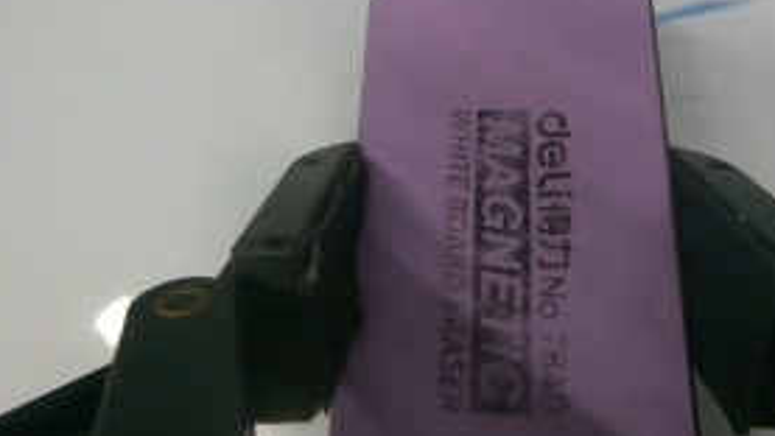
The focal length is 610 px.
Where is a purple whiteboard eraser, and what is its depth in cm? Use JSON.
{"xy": [516, 392], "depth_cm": 7.7}
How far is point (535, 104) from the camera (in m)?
0.087
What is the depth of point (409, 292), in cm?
8.3
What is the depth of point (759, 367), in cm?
6.8
